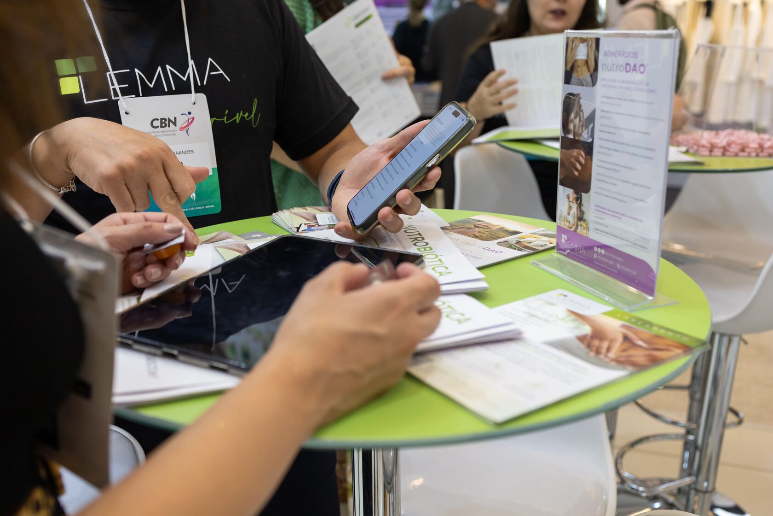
Input: Work out whether the name badge at column 181, row 141 or the black tablet at column 239, row 302 is the more distant one.
Output: the name badge
Input: For this photo, is the spot at pixel column 320, row 302 or the smartphone in hand at column 410, row 166 closer to the camera?
Output: the spot at pixel column 320, row 302
Input: From the camera, how far is the promotional leaflet at column 550, row 355?
Output: 69.6cm
Input: Measure the straight-line distance from the smartphone in hand at column 410, row 166 to the black tablet at column 239, row 302.
Output: 24.0cm
Input: Please tell me the depth of the phone case at column 420, row 169 as seen from the camera.
Output: 89.6cm
Input: In terms of distance to the camera, which is greater: the spot at pixel column 17, row 343 or the spot at pixel column 430, row 353?
Output: the spot at pixel column 430, row 353
